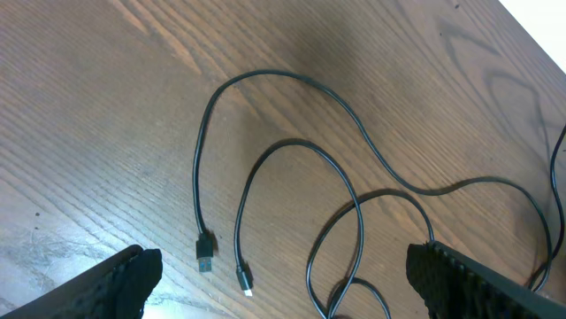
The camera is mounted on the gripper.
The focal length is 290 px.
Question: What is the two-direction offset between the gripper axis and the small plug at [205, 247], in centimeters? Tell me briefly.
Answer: The gripper should go 7.8 cm left and 12.9 cm down.

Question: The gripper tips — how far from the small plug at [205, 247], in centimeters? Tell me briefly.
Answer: The gap is 20.8 cm.

